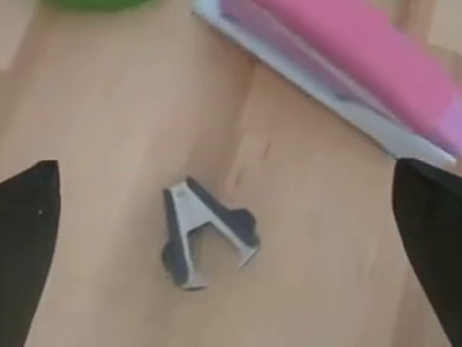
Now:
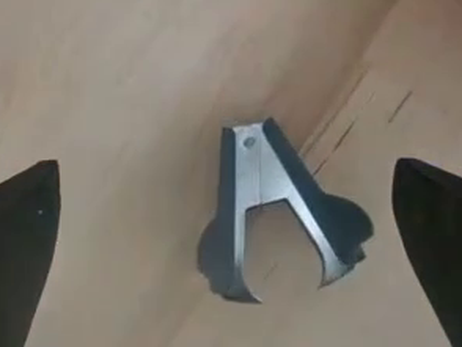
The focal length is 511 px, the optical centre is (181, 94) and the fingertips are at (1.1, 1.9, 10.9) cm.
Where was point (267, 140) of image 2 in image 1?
[190, 190]
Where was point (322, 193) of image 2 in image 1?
[228, 211]
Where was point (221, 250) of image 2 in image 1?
[175, 256]
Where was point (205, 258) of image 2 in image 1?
[166, 262]
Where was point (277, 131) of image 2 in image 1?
[194, 183]
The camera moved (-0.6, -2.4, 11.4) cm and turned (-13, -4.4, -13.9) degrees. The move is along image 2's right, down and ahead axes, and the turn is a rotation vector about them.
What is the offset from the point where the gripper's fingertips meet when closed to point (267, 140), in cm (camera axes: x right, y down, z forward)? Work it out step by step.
Same point in image 1: (190, 190)
Lens distortion: small
With the camera's turn undone = (190, 190) rotated by (13, 4.4, 13.9) degrees = (220, 78)
Disparity in y = 78 - 140 = -62 px
Pixels from centre = 78 - 94 = -16 px
Depth = (focal length · move down - pixels from centre · move ahead) / disparity = (511 · (-2.4) - (-16) · 11.4) / (-62) = (-1226.4 - (-182.4)) / (-62) = -1044 / (-62) = 16.8 cm
Right of the camera = (x - centre x) · depth / focal length = (267 - 181) · 16.8 / 511 = 2.8 cm
Down from the camera = (y - centre y) · depth / focal length = (140 - 94) · 16.8 / 511 = 1.5 cm
From the fingertips = (right, down, depth) - fingertips = (2.8, 1.5, 16.8) - (1.1, 1.9, 10.9) = (1.7, -0.4, 5.9) cm
If I closed now, would that point be between the fingertips? no
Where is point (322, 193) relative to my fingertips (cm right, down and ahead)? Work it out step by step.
Same point in image 1: (228, 211)
Lens distortion: small
With the camera's turn undone = (228, 211) rotated by (13, 4.4, 13.9) degrees = (251, 107)
Disparity in y = 107 - 193 = -86 px
Pixels from centre = 107 - 94 = 13 px
Depth = (focal length · move down - pixels from centre · move ahead) / disparity = (511 · (-2.4) - 13 · 11.4) / (-86) = (-1226.4 - 148.2) / (-86) = -1374.6 / (-86) = 16.0 cm
Right of the camera = (x - centre x) · depth / focal length = (322 - 181) · 16.0 / 511 = 4.4 cm
Down from the camera = (y - centre y) · depth / focal length = (193 - 94) · 16.0 / 511 = 3.1 cm
From the fingertips = (right, down, depth) - fingertips = (4.4, 3.1, 16.0) - (1.1, 1.9, 10.9) = (3.3, 1.2, 5.1) cm
If I closed now, would that point be between the fingertips? no
